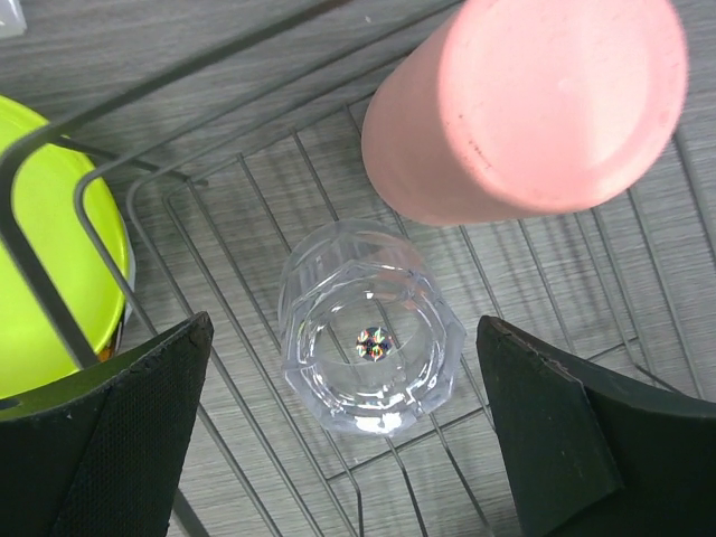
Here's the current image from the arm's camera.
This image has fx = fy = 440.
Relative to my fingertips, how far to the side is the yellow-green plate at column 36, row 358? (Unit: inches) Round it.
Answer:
My estimate is 7 in left.
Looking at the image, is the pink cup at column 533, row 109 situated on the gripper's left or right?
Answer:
For the pink cup at column 533, row 109, it's right.
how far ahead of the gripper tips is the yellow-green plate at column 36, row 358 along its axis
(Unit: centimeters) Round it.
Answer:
Estimated 4 cm.
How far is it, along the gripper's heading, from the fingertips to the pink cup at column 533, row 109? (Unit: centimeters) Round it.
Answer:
I'd say 1 cm.
